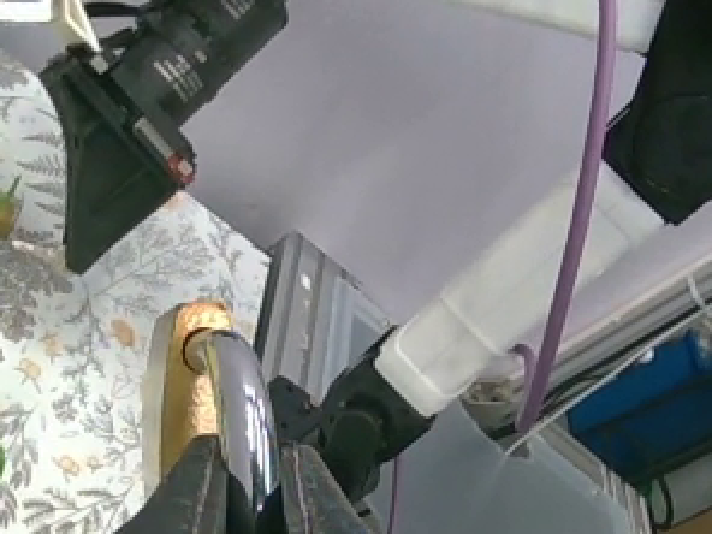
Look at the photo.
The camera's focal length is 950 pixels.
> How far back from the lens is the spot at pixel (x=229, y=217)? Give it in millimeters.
896 millimeters
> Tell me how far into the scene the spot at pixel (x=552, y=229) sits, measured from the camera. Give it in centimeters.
54.8 centimeters
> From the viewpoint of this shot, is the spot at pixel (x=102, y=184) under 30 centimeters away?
no
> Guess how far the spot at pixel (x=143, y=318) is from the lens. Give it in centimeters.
69.0 centimeters
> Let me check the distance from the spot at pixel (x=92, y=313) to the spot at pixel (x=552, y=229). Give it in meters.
0.319 meters
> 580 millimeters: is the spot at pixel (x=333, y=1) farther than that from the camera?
yes
